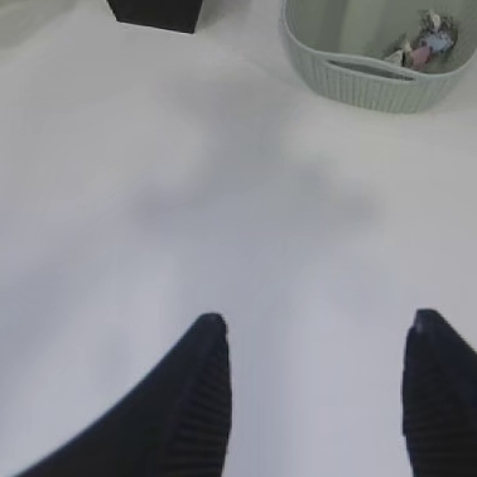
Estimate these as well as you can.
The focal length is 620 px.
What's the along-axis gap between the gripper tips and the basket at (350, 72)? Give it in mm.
358
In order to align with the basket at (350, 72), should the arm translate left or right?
right
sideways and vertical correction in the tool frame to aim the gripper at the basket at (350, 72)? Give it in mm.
right by 32, then down by 32
